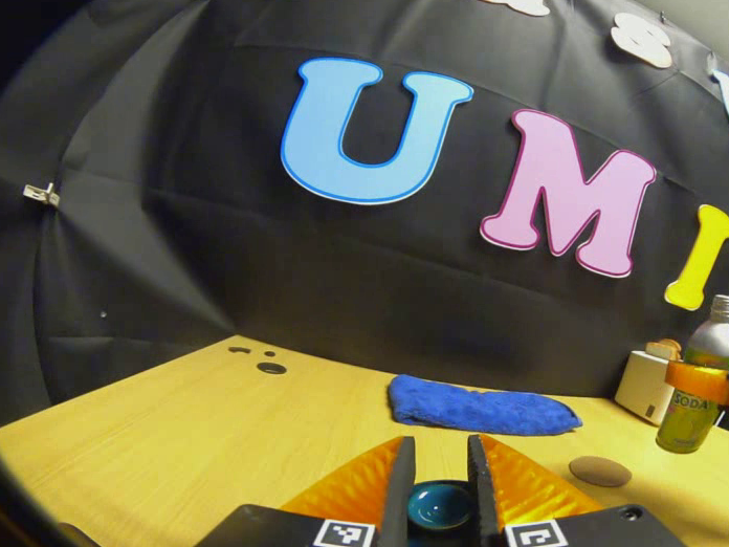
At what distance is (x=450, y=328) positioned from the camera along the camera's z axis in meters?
0.633

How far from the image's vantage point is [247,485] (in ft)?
0.795

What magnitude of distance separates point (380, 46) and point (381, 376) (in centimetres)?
78.2

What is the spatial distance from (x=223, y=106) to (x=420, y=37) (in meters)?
0.432

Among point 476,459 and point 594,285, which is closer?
point 476,459

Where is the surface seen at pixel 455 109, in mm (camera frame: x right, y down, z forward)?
(153, -357, 552)

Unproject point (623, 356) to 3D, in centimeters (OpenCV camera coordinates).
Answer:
(59.9, 22.4, 59.2)

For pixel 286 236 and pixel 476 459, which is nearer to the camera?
pixel 476 459

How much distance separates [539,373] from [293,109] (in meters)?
0.799

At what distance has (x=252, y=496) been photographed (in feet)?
0.748

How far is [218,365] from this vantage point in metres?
0.554

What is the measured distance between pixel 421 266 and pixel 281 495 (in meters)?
0.485

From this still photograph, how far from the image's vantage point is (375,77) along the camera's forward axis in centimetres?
54.5

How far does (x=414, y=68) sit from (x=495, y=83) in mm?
167

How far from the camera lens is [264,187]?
595 mm

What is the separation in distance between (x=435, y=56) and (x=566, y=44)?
13.42 inches

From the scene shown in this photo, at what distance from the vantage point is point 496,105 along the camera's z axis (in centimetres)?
54.3

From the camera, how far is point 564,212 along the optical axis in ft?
1.826

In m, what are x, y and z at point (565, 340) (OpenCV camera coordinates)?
(0.421, 0.162, 0.607)

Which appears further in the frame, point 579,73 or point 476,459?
point 579,73

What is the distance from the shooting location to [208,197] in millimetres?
599
